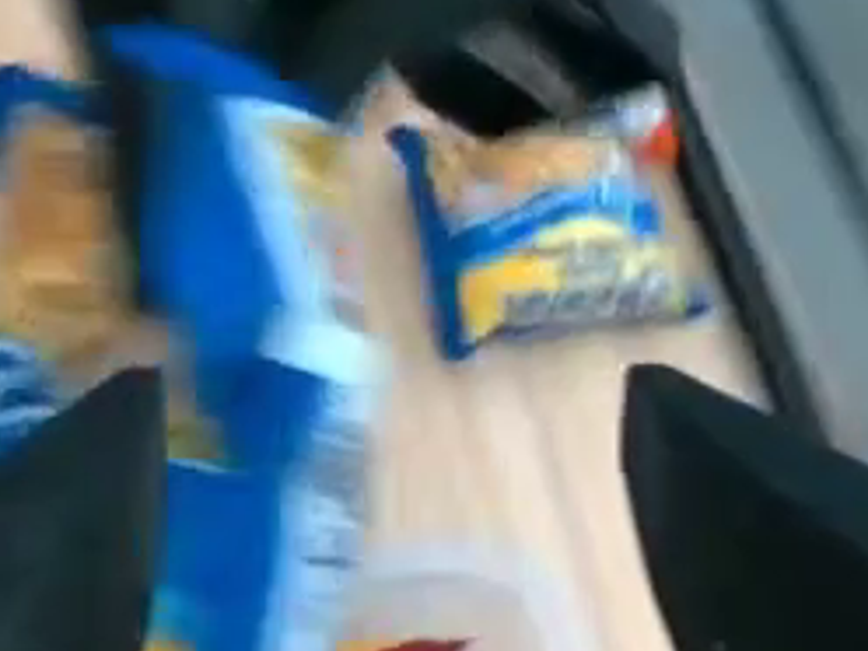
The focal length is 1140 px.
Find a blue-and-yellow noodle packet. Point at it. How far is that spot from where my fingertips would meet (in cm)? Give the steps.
Where the fingertips would meet: at (409, 406), depth: about 10.9 cm
Blue-and-yellow noodle packet: at (544, 243), depth: about 53.2 cm
Ahead = object depth - fingertip depth = 53.2 - 10.9 = 42.3 cm
Right of the fingertips: about 10.4 cm
Down from the fingertips: about -0.4 cm
Straight-line distance = sqrt(ahead^2 + right^2 + down^2) = sqrt(42.3^2 + 10.4^2 + (-0.4)^2) = 43.6 cm
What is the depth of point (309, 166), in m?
0.17
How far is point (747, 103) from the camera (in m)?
1.91
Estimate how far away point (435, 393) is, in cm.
53.1
